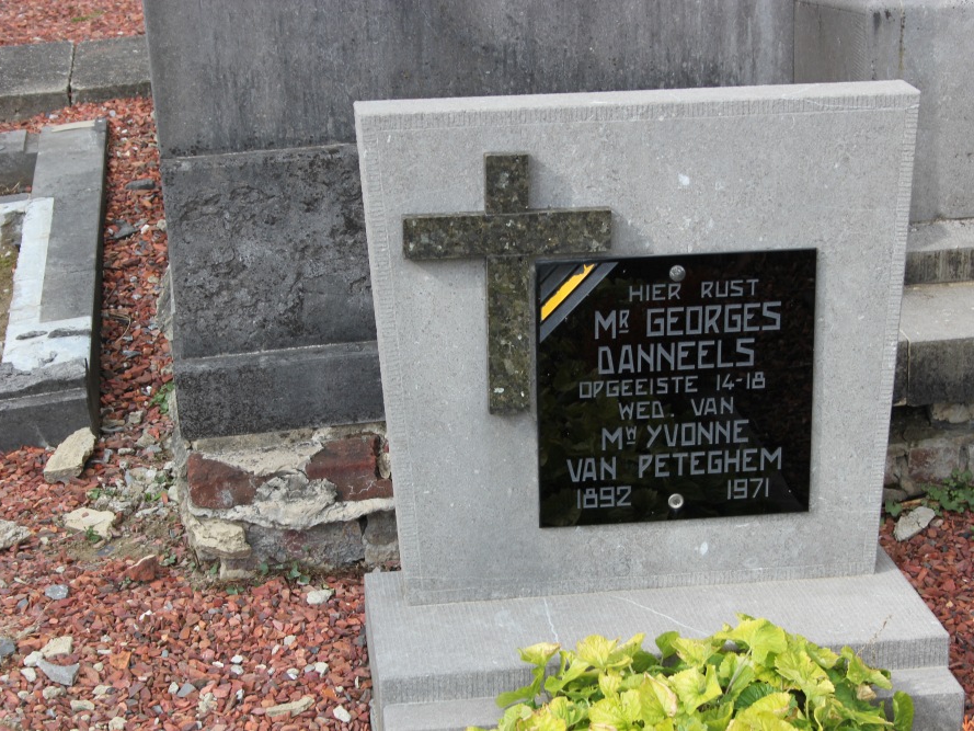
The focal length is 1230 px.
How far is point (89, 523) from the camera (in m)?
3.785
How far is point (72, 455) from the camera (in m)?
4.051
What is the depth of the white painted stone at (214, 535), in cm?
354.5
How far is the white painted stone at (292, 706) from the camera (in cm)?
306.6
